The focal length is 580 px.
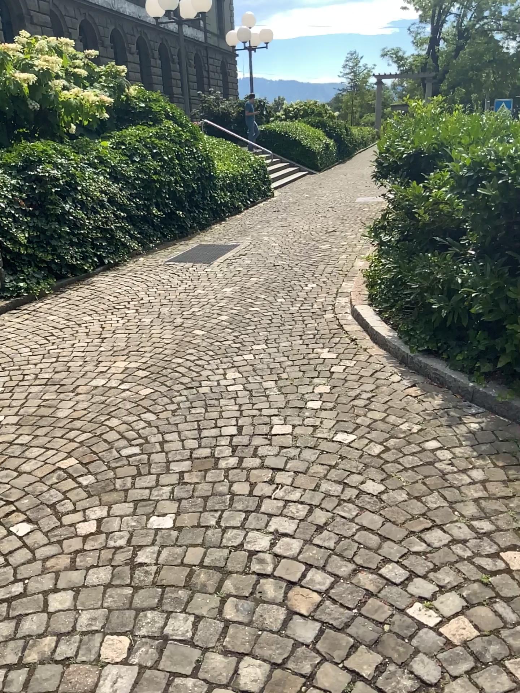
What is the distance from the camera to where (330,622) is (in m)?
1.76

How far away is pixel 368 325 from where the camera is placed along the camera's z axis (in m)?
4.38

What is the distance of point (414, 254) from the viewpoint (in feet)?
13.2

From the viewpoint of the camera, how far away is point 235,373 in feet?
12.1

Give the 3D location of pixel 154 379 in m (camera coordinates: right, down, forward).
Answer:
(-0.67, 0.26, 3.67)

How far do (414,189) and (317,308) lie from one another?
1.50m

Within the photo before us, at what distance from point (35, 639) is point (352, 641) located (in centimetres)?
96

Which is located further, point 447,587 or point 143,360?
point 143,360

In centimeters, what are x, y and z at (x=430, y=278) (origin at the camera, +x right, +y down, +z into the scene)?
(107, -38, 360)

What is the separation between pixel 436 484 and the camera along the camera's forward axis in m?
2.43

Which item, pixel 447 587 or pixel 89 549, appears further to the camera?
pixel 89 549

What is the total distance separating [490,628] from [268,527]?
2.70 feet

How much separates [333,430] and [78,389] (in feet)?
5.35

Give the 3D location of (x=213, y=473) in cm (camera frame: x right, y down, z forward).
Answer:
(-20, 61, 259)

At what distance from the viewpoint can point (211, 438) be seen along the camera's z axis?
290cm

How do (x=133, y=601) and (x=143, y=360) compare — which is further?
(x=143, y=360)

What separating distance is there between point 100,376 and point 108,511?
1540mm

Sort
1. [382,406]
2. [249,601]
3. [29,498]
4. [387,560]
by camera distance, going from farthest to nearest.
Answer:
1. [382,406]
2. [29,498]
3. [387,560]
4. [249,601]

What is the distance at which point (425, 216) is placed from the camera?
3777mm

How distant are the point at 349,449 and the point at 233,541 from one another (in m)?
0.83

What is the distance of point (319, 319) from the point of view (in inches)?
183

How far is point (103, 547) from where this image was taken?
2154mm

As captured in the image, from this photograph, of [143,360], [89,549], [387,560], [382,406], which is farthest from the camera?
[143,360]
